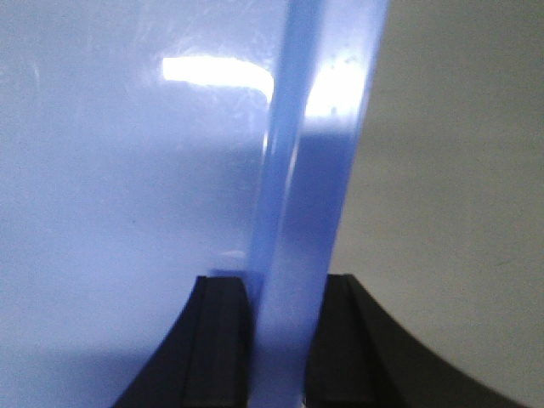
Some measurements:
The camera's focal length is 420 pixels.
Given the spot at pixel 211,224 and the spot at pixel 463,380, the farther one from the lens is the spot at pixel 211,224.
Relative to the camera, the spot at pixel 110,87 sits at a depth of 0.124 m.
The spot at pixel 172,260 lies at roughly 0.137 m from the camera.
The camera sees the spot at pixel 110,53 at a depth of 0.121 m.
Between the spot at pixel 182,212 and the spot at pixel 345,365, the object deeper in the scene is the spot at pixel 182,212.
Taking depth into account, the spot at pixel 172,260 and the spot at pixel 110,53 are 0.066 m apart.
